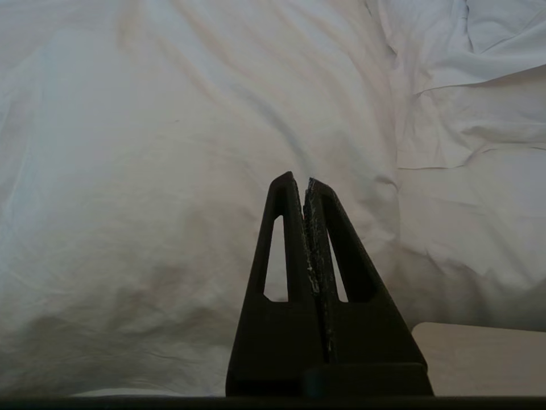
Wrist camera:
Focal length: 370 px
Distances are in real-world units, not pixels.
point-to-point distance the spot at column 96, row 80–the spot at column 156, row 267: 0.176m.
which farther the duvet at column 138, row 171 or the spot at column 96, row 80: The spot at column 96, row 80.
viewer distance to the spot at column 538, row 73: 0.366m.
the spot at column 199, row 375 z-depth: 0.325m.
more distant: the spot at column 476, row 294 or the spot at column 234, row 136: The spot at column 476, row 294.
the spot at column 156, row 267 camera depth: 0.275m.
